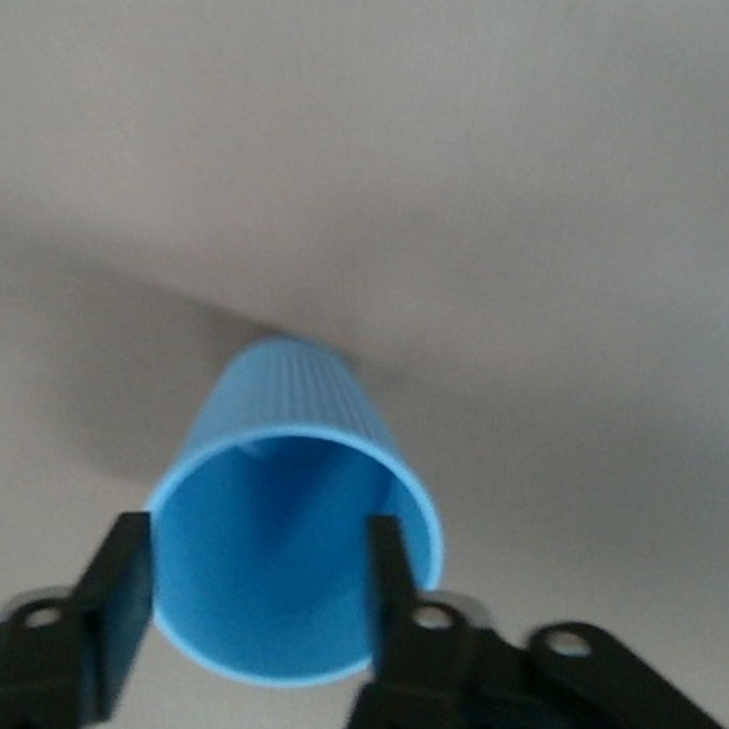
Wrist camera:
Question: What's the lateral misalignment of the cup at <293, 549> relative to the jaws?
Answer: Maybe 0.3 inches to the right.

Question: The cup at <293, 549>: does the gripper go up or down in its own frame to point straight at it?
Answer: Move the gripper down.

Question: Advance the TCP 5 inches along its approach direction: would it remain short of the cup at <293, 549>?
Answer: No

